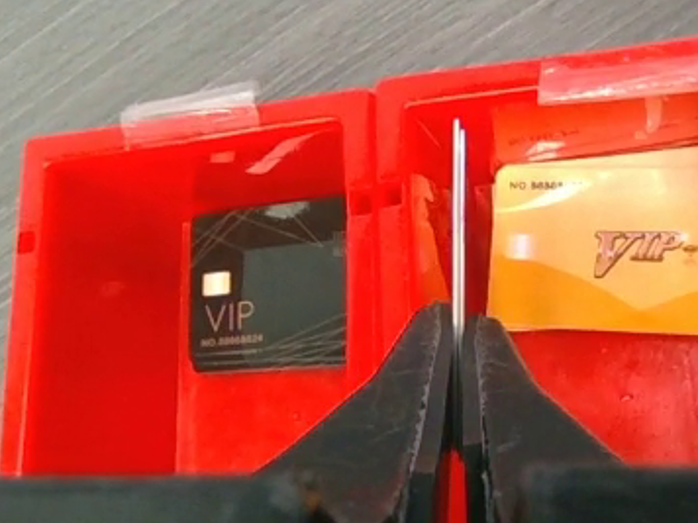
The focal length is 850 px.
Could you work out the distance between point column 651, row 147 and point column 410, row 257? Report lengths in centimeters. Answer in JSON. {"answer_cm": 9.5}
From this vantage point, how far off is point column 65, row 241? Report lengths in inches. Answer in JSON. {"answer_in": 11.3}
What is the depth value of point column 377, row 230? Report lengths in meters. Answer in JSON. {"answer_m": 0.238}
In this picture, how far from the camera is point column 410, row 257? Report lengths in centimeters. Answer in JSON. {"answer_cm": 23.7}
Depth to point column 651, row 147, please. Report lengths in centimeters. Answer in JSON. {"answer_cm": 26.8}
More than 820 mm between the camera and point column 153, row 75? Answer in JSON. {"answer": false}
